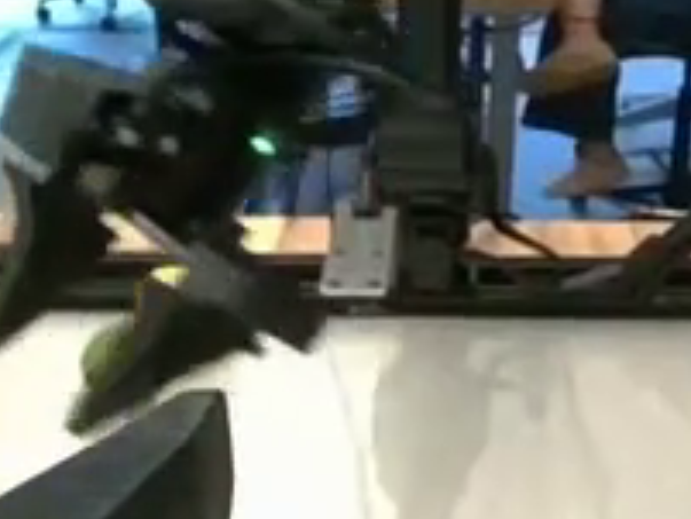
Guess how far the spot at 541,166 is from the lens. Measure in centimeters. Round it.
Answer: Approximately 293 centimeters.
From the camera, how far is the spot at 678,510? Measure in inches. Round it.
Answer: Close to 24 inches.
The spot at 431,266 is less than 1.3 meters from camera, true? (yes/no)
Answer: Yes.
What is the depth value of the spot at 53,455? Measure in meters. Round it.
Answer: 0.68 meters.
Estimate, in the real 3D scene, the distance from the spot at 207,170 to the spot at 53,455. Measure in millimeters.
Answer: About 311 millimeters apart.
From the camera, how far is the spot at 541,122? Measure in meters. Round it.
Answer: 2.63 meters.
